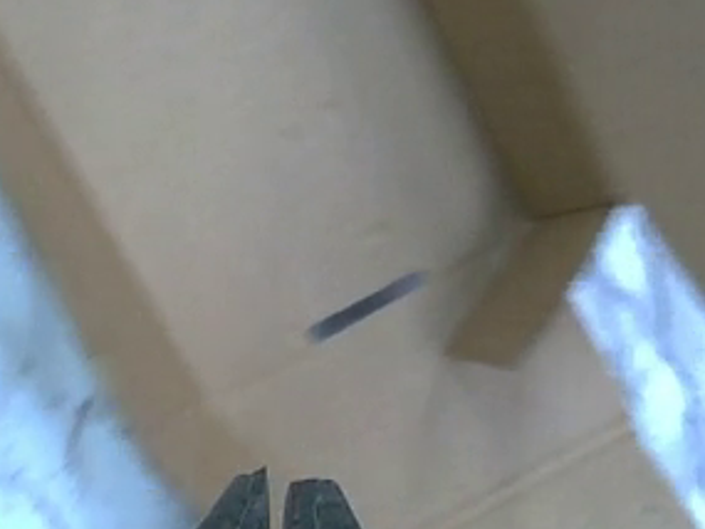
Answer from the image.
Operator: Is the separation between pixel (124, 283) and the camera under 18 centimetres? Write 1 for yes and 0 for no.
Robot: 0
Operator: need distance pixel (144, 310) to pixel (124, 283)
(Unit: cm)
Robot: Around 0.8 centimetres, point to point.
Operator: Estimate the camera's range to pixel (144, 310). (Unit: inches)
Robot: Estimated at 9.2 inches.
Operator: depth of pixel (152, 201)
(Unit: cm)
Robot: Its depth is about 23.9 centimetres.
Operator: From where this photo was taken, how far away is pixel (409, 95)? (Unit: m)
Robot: Estimated at 0.243 metres.
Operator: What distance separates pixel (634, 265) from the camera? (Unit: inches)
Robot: That's 10.8 inches.
